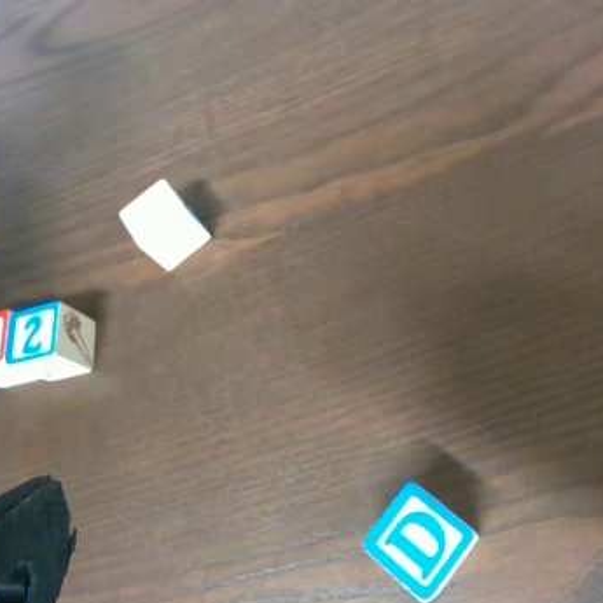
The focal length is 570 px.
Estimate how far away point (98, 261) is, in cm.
32.8
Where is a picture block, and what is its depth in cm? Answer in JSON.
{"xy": [51, 339], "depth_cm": 27.6}
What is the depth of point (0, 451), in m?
0.296
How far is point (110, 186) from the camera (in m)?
0.348
